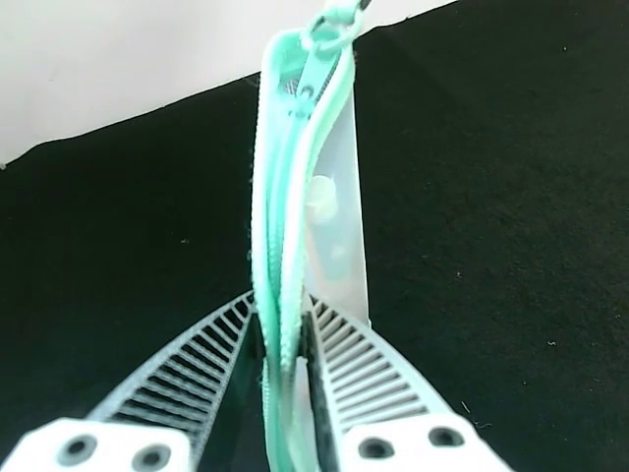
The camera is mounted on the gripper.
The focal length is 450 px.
Question: What's the depth to the spot at pixel (x=466, y=48)?
Answer: around 48.8 cm

Question: The spot at pixel (x=195, y=367) — depth?
Answer: around 10.1 cm

Question: Estimate how far from the lens the spot at pixel (x=164, y=444) is.
Answer: around 7.3 cm

Question: How far from the camera would you say the spot at pixel (x=184, y=301) is?
Answer: around 33.5 cm

Question: So how much further back is the spot at pixel (x=585, y=277) than the spot at pixel (x=406, y=399), then?
Answer: around 24.1 cm

Question: Compute the depth of the spot at pixel (x=467, y=78) in camera coordinates.
Answer: around 45.6 cm

Question: How far off is the spot at pixel (x=184, y=301) from the spot at pixel (x=406, y=399)?
Answer: around 27.0 cm

